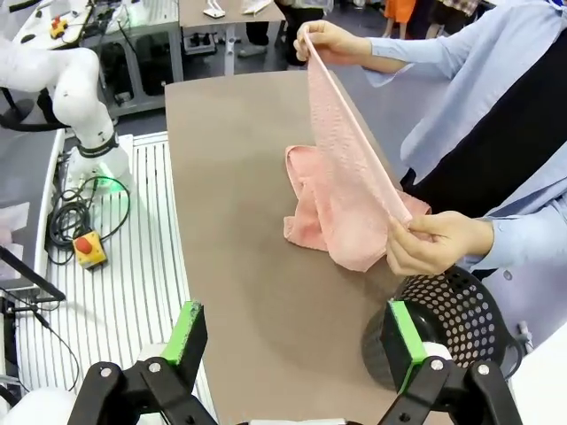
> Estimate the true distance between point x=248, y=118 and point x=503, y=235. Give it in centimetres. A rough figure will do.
about 74 centimetres
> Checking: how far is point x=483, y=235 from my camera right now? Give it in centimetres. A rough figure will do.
about 41 centimetres
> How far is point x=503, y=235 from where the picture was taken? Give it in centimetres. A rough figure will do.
about 40 centimetres
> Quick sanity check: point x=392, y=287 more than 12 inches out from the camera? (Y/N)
Y
